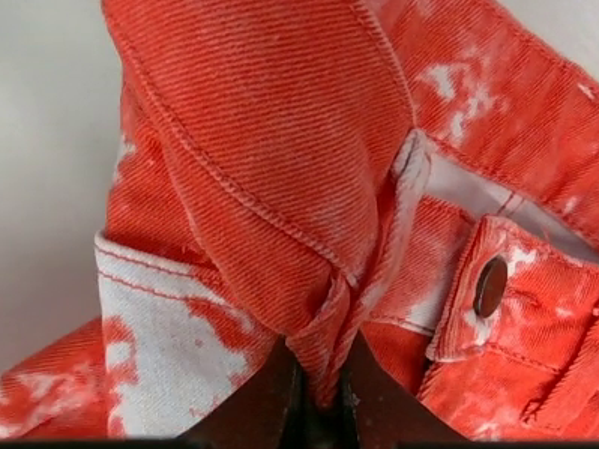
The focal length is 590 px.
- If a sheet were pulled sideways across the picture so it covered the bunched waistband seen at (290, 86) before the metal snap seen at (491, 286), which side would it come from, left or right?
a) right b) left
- b
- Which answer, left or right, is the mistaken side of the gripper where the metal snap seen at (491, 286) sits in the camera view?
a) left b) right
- a
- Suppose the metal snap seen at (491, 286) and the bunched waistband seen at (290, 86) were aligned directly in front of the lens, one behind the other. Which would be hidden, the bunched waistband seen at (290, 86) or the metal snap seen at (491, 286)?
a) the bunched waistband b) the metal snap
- b
